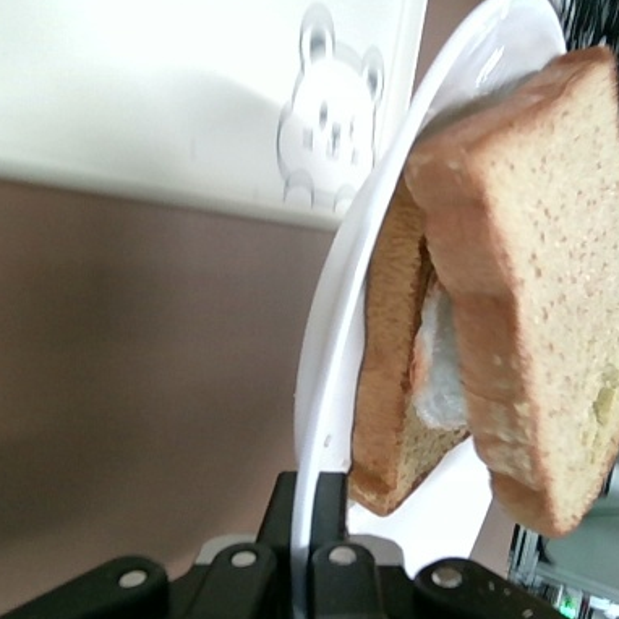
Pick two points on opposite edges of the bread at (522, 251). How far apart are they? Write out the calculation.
True size ≈ 12.4 cm
Edge pixels: (508, 98), (550, 535)
Apparent size = √((550 - 508)² + (535 - 98)²) = 439 px
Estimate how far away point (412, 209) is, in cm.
16.5
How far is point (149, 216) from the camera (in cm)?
24.9
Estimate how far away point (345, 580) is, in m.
0.110
